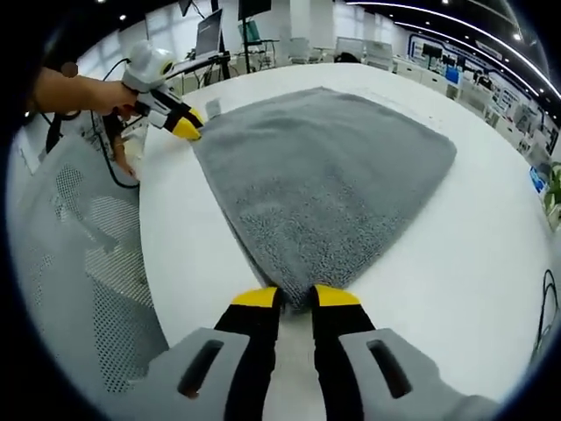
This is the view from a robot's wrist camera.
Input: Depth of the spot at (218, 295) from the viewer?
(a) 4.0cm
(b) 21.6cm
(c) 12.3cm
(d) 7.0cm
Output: (c)
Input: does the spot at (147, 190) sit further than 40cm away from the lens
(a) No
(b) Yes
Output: (a)
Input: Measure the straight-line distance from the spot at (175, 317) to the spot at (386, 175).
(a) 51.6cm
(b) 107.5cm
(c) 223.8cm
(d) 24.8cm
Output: (d)
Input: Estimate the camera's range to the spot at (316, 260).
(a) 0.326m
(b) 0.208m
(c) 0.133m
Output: (c)
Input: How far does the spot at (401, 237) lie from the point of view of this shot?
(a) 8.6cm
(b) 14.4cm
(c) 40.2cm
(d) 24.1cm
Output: (b)
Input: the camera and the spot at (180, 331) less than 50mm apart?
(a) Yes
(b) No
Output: (b)
